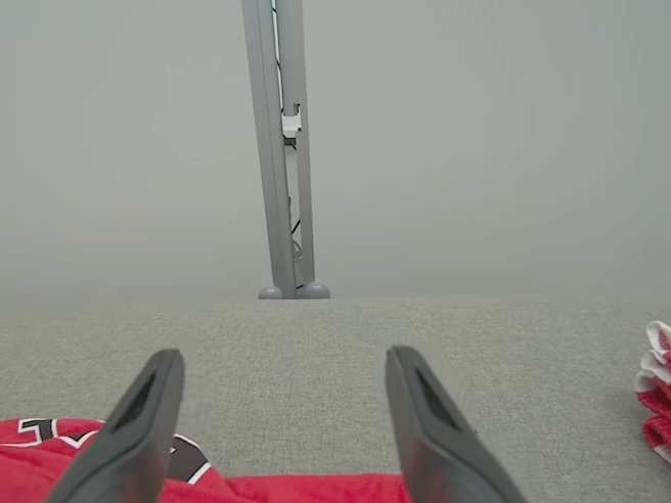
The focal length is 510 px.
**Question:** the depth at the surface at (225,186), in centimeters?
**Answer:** It's roughly 73.1 centimeters from the lens.

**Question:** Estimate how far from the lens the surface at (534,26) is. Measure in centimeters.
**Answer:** The surface at (534,26) sits about 65.7 centimeters away.

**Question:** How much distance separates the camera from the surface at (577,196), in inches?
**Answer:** It's about 29.0 inches away.

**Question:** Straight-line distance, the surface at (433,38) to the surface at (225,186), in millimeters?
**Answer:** Somewhere around 325 millimeters.

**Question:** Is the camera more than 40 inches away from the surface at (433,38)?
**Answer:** no

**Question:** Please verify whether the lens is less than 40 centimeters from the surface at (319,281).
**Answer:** no

